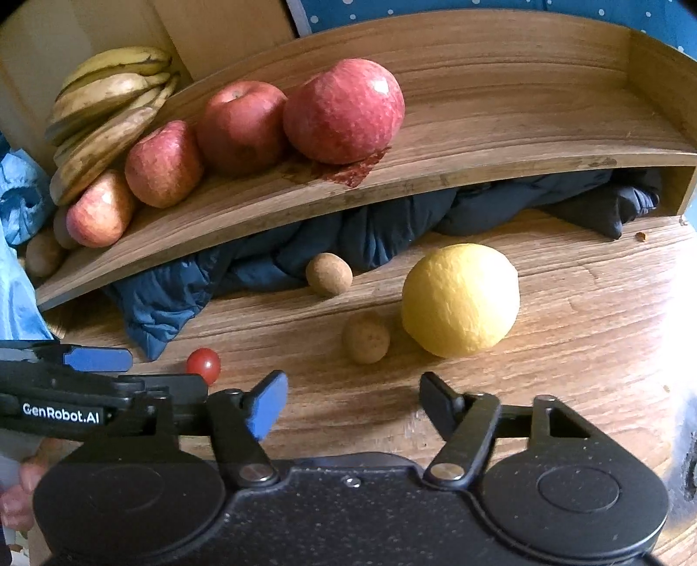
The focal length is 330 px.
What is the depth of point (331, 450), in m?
0.158
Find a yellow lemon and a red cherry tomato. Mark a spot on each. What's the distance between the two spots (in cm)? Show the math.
Yellow lemon: pixel (461, 295), depth: about 13.9 cm
Red cherry tomato: pixel (204, 362), depth: about 18.7 cm
Difference across the image: about 14.6 cm
Depth difference = 18.7 - 13.9 = 4.8 cm
Total distance = sqrt(difference across the image^2 + depth difference^2) = sqrt(14.6^2 + 4.8^2) = 15.4 cm
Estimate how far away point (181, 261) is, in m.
0.201
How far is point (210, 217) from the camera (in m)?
0.188
